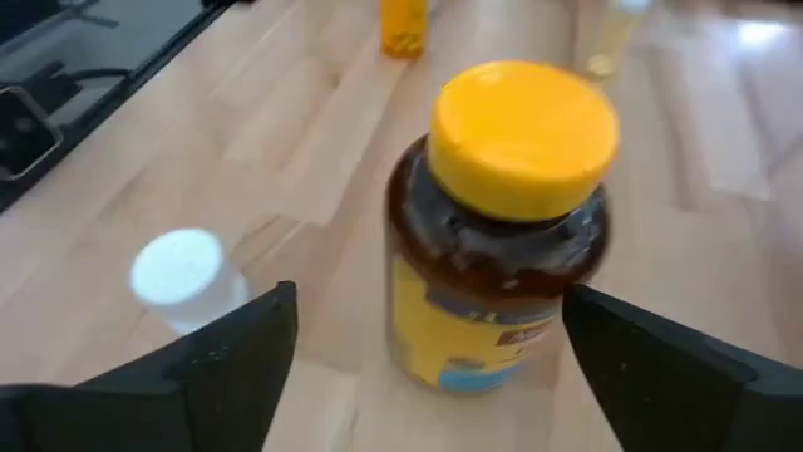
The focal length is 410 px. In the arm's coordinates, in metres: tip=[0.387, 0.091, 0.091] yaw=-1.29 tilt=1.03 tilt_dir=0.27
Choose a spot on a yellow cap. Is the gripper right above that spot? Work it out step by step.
Yellow cap: pixel (525, 124)
Going straight down, the gripper lands at: (416, 403)
Gap right in the picture: about 0.019 m
Gap up in the picture: about 0.028 m
Picture right, in the arm's axes = (cos(yaw), sin(yaw)) = (cos(-1.29), sin(-1.29)) = (0.277, -0.961)
Picture up, in the arm's axes = (-sin(yaw), cos(yaw)) = (0.961, 0.277)
Move = gap right * picture right + gap up * picture up = 0.019 * (0.277, -0.961) + 0.028 * (0.961, 0.277) = (0.032, -0.011) m
Goal = tip + move = (0.387, 0.091) + (0.032, -0.011) = (0.419, 0.080) m
Distance to move = sqrt(0.032^2 + (-0.011)^2) = 0.034 m
Lined up (within 0.02 m)? 0.034 >= 0.02, so no
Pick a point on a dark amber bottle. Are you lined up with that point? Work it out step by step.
Dark amber bottle: pixel (497, 225)
Going straight down, the gripper lands at: (416, 403)
Gap right in the picture: about 0.015 m
Gap up in the picture: about 0.013 m
Picture right, in the arm's axes = (cos(yaw), sin(yaw)) = (cos(-1.29), sin(-1.29)) = (0.277, -0.961)
Picture up, in the arm's axes = (-sin(yaw), cos(yaw)) = (0.961, 0.277)
Move = gap right * picture right + gap up * picture up = 0.015 * (0.277, -0.961) + 0.013 * (0.961, 0.277) = (0.017, -0.011) m
Goal = tip + move = (0.387, 0.091) + (0.017, -0.011) = (0.404, 0.080) m
Distance to move = sqrt(0.017^2 + (-0.011)^2) = 0.02025 m
Lined up (within 0.02 m)? 0.02025 >= 0.02, so no
